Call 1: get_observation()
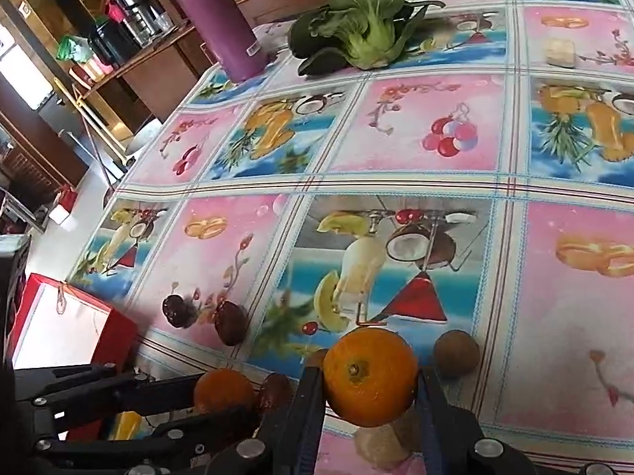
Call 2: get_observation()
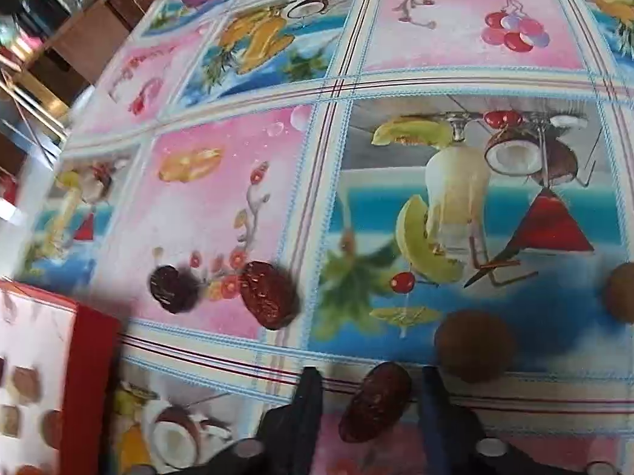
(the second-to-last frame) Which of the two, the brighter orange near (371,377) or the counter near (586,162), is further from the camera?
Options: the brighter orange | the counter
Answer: the counter
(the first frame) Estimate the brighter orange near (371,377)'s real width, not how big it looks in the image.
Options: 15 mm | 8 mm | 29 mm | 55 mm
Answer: 29 mm
